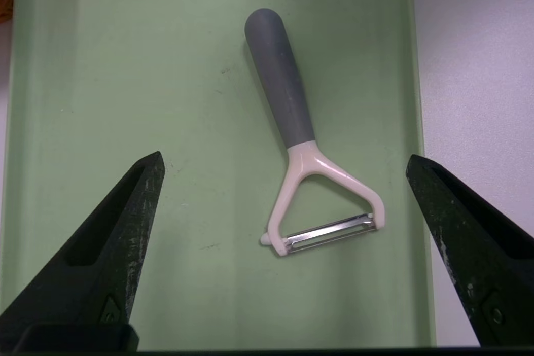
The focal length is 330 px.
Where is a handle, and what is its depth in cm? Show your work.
Pixel: (265, 33)
Edges: (257, 10), (301, 142)
Size in pixels = √((301 - 257)² + (142 - 10)²) = 139 px
Real size ≈ 8.1 cm
Distance = focal length · real size / size in pixels = 330 · 8.1 / 139 = 19.2 cm
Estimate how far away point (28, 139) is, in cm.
23.2
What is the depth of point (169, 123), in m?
0.214
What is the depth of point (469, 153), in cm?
18.1
